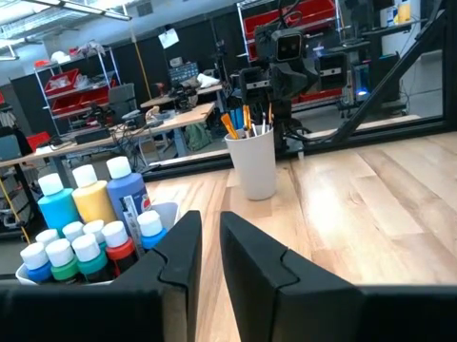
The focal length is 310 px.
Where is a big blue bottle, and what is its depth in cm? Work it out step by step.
Location: (57, 204)
Edge pixels: (49, 175), (63, 226)
Apparent size = √((63 - 49)² + (226 - 175)²) = 53 px
True size ≈ 7.2 cm
Depth = focal length · true size / apparent size = 310 · 7.2 / 53 = 42.1 cm
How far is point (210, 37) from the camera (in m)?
4.548
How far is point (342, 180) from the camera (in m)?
0.550
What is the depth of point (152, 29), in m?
4.692
